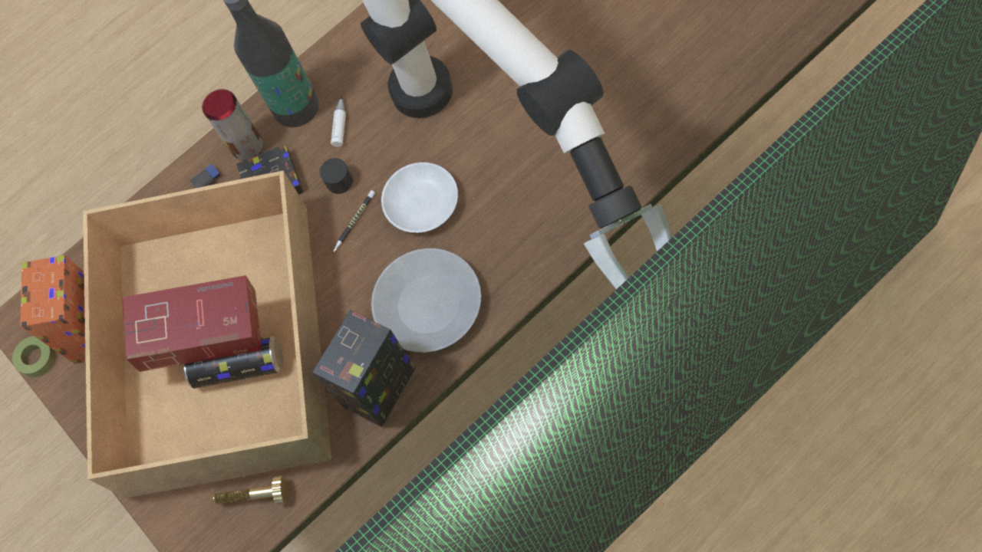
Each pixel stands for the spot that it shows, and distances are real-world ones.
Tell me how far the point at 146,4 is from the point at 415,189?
4.943 ft

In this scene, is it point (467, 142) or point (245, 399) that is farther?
point (467, 142)

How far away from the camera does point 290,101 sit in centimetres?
183.3

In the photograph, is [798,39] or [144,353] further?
[798,39]

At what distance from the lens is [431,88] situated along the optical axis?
184.8 cm

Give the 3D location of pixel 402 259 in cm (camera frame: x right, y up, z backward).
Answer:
(-12.9, 2.4, -176.3)

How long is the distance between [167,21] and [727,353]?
1.76m

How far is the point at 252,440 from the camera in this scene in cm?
171.0

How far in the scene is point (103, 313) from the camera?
1.74m

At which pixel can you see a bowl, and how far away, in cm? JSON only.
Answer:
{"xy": [419, 197], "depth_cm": 181.9}

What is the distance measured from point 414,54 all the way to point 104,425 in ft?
2.23

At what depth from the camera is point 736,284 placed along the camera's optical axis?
5.351 ft

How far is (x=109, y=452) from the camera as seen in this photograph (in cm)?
166.8

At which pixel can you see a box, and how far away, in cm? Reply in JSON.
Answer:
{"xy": [364, 368], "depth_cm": 155.3}

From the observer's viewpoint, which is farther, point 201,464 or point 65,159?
point 65,159

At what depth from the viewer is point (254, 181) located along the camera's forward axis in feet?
5.70

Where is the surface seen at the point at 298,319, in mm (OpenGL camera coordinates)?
(-263, -59, -1654)

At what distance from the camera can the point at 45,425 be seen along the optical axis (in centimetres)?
261.9

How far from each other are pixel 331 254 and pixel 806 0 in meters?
0.82
